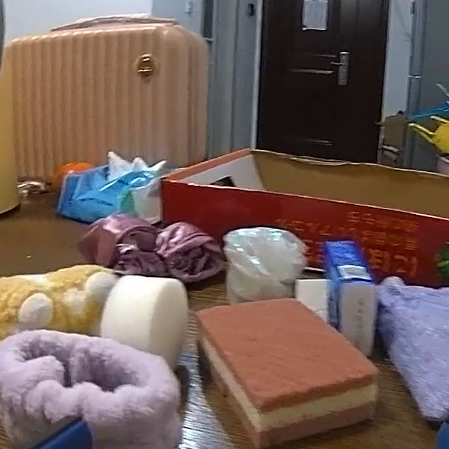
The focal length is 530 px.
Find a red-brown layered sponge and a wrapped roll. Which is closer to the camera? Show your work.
Red-brown layered sponge: pixel (285, 367), depth ~ 27.0 cm
Wrapped roll: pixel (262, 264), depth ~ 37.8 cm
Comparison: 27.0 < 37.8
Closer: red-brown layered sponge
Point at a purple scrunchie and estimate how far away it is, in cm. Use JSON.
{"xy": [151, 246], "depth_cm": 40.5}
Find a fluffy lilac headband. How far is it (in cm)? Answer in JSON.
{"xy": [87, 396], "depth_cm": 20.5}
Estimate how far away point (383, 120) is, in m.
4.498
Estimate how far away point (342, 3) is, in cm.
429.5
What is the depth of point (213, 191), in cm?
46.9
